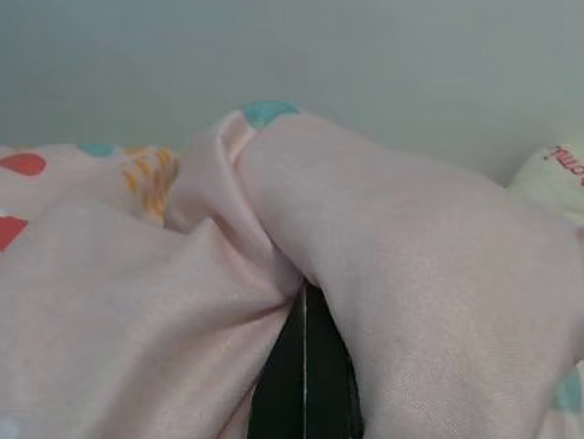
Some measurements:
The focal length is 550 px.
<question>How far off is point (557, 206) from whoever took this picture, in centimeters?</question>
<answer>69.4 cm from the camera.</answer>
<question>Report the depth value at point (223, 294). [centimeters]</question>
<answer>Looks like 9.8 cm.</answer>
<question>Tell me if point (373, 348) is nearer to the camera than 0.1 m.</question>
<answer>yes</answer>
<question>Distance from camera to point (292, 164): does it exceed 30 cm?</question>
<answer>no</answer>
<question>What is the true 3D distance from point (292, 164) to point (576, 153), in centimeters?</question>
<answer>approx 74.4 cm</answer>
